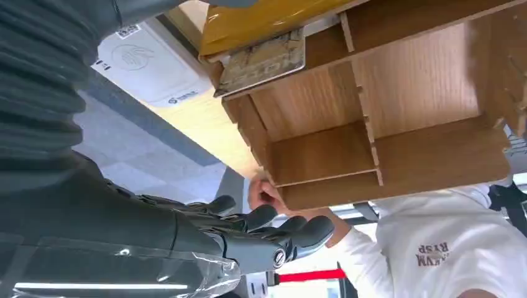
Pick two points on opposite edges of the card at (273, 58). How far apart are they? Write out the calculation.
Real span ~ 5.5 cm
Edge pixels: (219, 79), (304, 47)
Span in pixels = sqrt((304 - 219)**2 + (79 - 47)**2) = 91 px
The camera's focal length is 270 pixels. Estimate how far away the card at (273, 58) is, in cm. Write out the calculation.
Distance from the camera = focal length * real span / span in pixels = 270 * 5.5 / 91 = 16.3 cm
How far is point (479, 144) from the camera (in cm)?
23.5
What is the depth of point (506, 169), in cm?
21.8
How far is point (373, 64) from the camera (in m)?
0.224
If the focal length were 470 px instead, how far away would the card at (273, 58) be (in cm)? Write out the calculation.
Distance from the camera = focal length * real span / span in pixels = 470 * 5.5 / 91 = 28.4 cm
